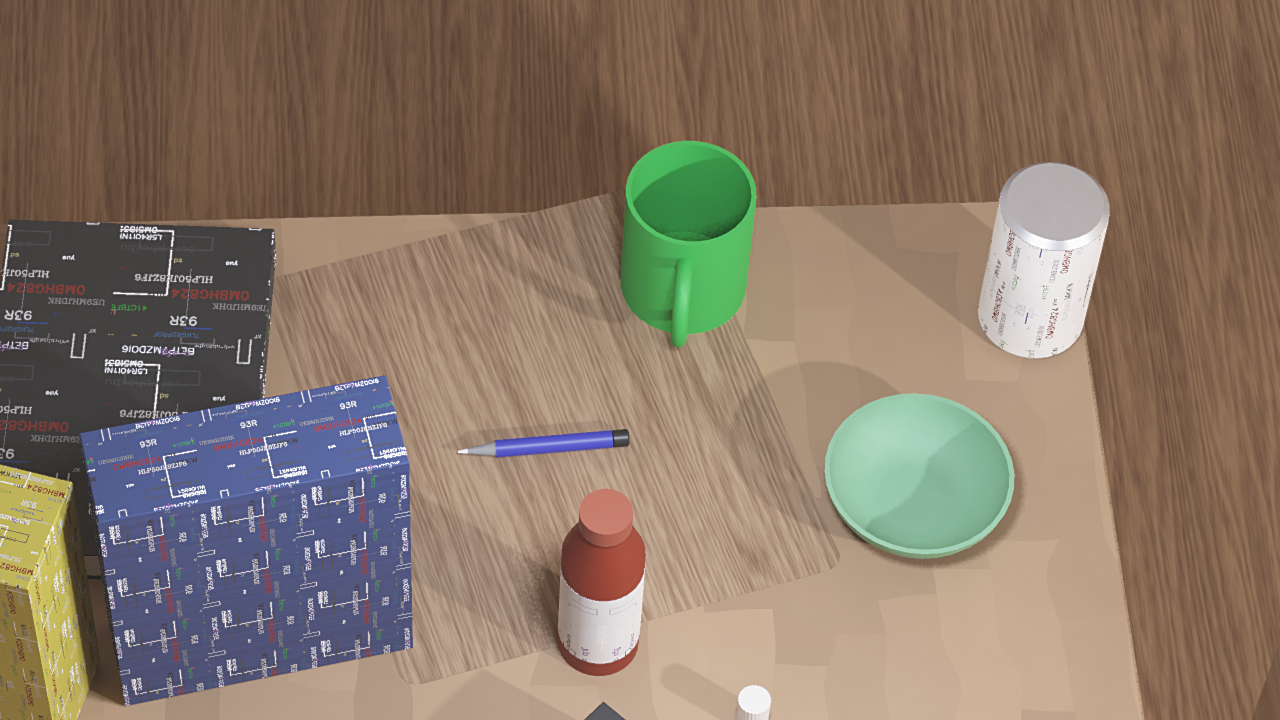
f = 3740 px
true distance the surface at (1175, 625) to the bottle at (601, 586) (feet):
4.3
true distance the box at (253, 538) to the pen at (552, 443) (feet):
0.9
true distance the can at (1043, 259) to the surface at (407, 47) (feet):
4.9
